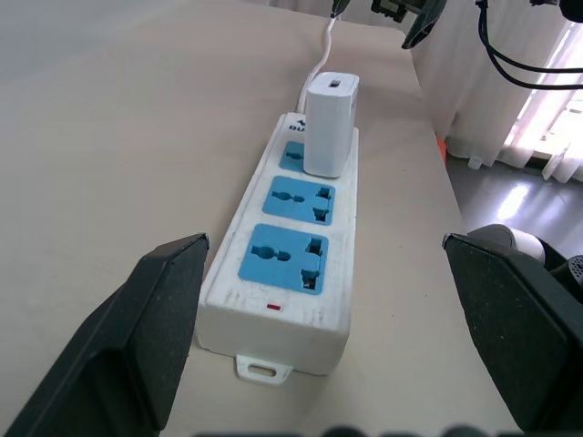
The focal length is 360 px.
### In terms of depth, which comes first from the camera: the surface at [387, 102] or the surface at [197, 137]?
the surface at [197, 137]

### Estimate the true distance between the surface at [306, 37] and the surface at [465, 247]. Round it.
53 centimetres

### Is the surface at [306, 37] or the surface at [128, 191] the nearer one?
the surface at [128, 191]

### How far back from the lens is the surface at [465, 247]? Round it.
9 centimetres

